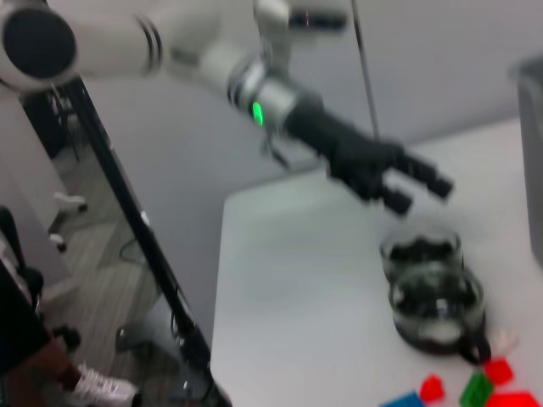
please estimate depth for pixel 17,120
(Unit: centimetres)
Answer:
About 294 centimetres.
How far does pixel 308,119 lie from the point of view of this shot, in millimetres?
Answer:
About 489 millimetres.
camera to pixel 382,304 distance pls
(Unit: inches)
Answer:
About 20 inches.
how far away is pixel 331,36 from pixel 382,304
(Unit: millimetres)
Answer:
About 382 millimetres.
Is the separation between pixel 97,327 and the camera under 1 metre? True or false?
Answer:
False.
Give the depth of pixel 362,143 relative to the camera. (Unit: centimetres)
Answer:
About 48 centimetres.
